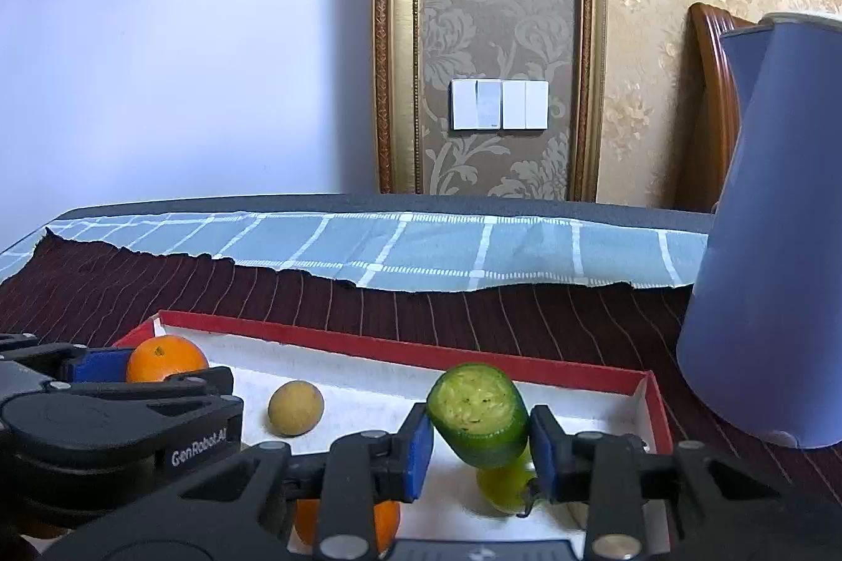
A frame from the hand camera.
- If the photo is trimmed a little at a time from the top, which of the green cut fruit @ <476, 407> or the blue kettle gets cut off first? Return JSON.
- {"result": "the blue kettle"}
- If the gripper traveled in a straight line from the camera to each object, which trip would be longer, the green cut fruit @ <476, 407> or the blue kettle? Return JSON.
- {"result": "the blue kettle"}
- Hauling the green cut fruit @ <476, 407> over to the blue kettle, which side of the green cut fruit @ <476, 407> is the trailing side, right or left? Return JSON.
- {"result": "left"}
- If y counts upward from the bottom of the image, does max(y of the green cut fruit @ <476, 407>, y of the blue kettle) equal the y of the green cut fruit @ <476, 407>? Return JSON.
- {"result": "no"}
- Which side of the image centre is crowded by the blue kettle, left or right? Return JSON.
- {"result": "right"}
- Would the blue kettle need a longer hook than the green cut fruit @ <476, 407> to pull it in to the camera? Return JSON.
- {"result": "yes"}
